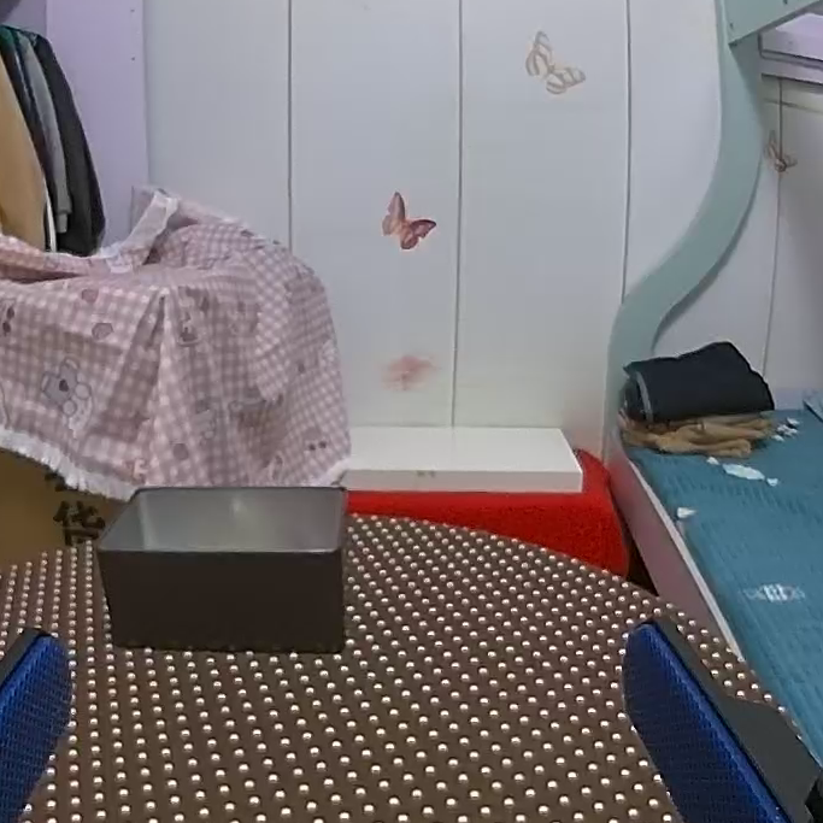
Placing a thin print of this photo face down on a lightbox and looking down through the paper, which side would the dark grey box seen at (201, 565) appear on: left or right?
Right.
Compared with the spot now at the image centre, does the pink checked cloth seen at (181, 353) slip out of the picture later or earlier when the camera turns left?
Later.
